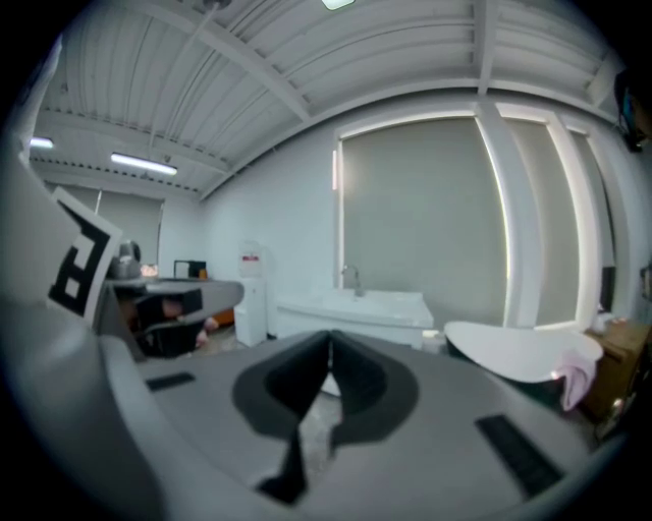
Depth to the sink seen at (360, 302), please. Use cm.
112.1 centimeters or so.
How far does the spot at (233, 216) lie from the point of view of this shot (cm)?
Estimated at 235.8 centimeters.
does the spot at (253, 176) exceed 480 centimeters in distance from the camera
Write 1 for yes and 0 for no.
0
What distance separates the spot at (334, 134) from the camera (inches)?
That's 56.5 inches.
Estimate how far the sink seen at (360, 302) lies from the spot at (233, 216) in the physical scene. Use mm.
Estimated: 2496 millimeters.
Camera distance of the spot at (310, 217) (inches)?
Roughly 60.7 inches from the viewpoint.
